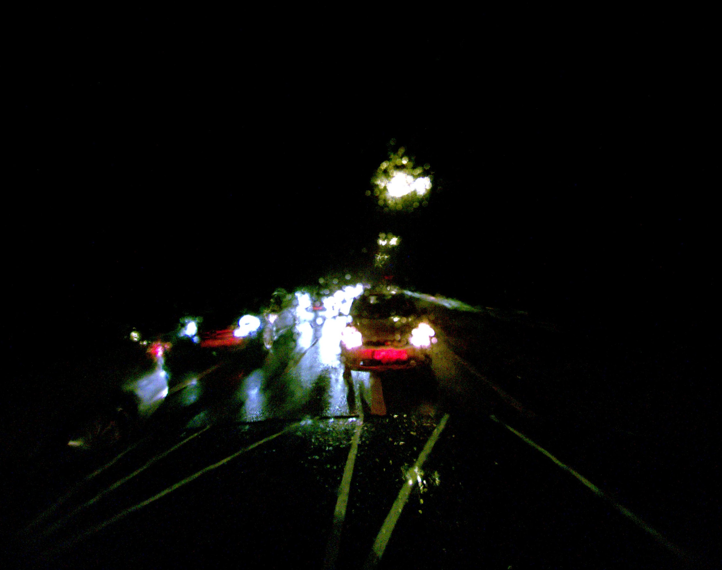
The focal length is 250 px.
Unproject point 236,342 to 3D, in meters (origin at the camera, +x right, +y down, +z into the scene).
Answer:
(-2.81, 1.22, 5.67)

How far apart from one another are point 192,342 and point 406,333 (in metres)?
4.58

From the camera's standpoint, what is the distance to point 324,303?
44.9ft

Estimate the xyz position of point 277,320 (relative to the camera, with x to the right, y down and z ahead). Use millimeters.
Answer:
(-2396, 922, 7192)

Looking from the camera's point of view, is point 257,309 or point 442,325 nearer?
point 257,309

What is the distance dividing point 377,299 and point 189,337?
169 inches

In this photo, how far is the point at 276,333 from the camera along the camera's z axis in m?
6.90

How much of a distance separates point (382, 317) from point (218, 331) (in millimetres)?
3695

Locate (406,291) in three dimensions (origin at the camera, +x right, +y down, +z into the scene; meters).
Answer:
(4.29, 0.34, 24.44)

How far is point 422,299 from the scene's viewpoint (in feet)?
54.8

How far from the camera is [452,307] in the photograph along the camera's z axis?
1072cm

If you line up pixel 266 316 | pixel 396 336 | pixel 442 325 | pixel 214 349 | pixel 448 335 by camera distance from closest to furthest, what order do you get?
pixel 396 336 → pixel 214 349 → pixel 266 316 → pixel 448 335 → pixel 442 325

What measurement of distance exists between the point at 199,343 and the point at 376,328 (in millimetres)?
3994

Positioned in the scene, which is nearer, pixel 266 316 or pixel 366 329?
pixel 366 329

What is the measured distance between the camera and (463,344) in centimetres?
657

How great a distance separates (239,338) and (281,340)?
2504 millimetres

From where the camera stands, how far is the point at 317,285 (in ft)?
200

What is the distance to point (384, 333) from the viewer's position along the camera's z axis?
4325 millimetres

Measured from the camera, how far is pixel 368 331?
4.48 meters

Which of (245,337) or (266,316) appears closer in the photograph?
(245,337)

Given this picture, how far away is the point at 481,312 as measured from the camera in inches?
305

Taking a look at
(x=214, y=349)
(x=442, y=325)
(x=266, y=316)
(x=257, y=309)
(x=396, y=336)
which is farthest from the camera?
(x=442, y=325)

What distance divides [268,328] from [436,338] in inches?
188
